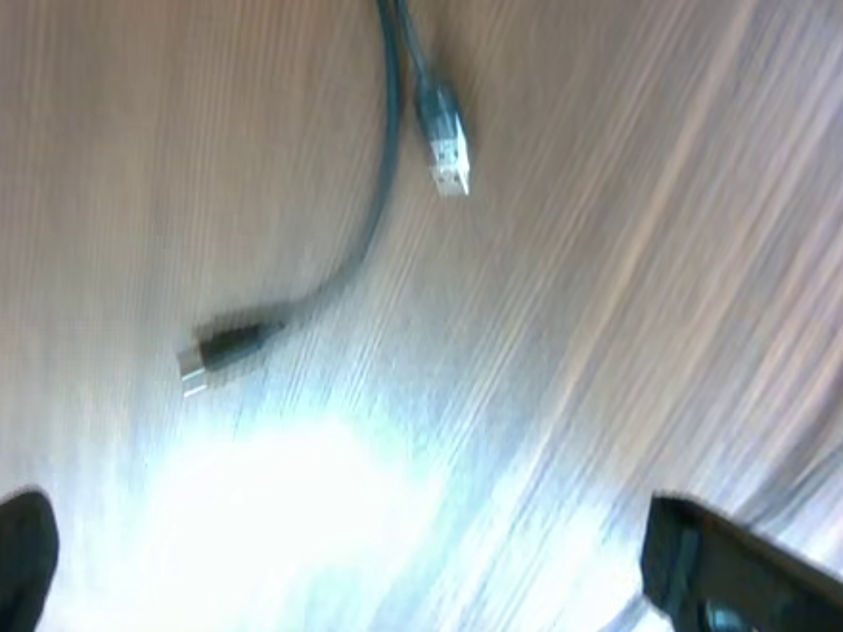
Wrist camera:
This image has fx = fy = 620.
1. How far off is the small plug seen at [439, 115] from the fingertips in each gripper direction? No need to be exact.
right by 26 mm, up by 40 mm and forward by 140 mm
